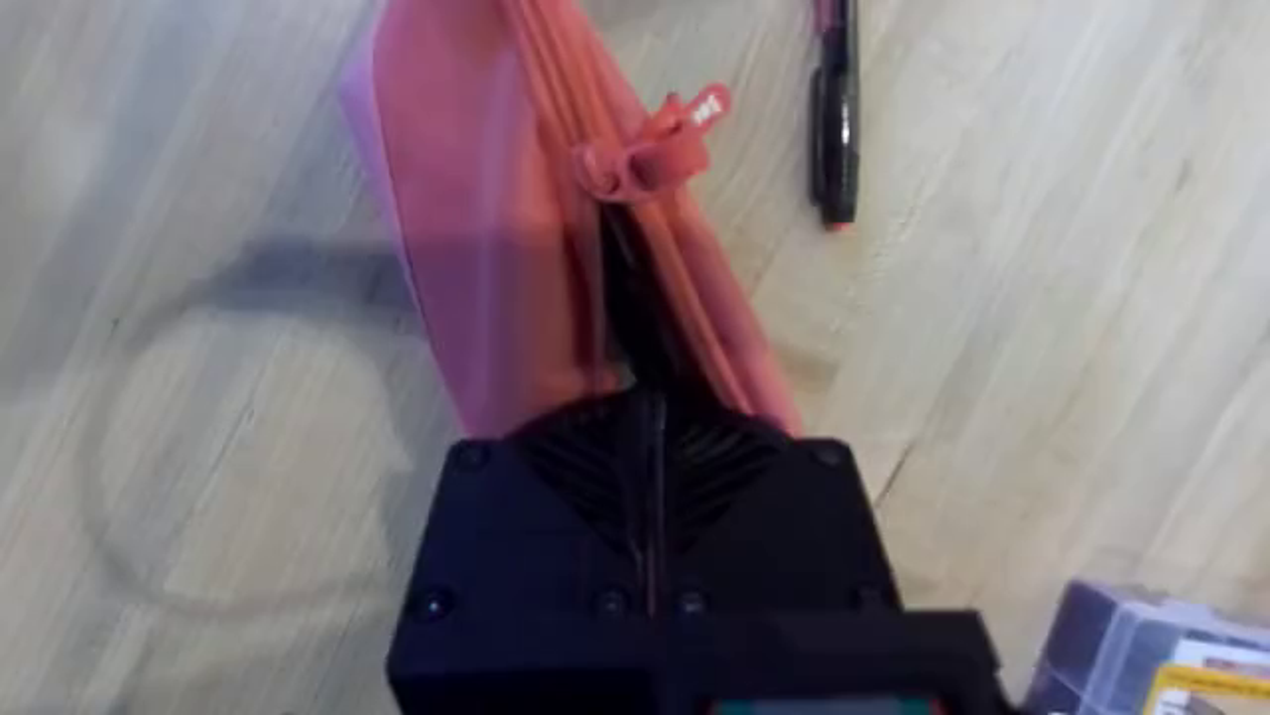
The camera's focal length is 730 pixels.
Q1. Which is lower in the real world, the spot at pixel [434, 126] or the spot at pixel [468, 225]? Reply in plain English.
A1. It's the spot at pixel [434, 126].

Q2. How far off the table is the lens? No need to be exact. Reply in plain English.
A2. It's 0.26 metres up.

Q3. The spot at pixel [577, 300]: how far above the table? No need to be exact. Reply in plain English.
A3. It's 0.10 metres up.

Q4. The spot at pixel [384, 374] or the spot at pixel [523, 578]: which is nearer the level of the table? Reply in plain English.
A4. The spot at pixel [384, 374] is lower.

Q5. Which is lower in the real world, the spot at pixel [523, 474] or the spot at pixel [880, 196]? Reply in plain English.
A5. The spot at pixel [880, 196] is lower.

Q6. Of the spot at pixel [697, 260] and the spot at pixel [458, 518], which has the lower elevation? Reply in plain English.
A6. It's the spot at pixel [697, 260].

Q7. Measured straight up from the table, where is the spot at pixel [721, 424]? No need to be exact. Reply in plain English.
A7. It's 0.12 metres up.

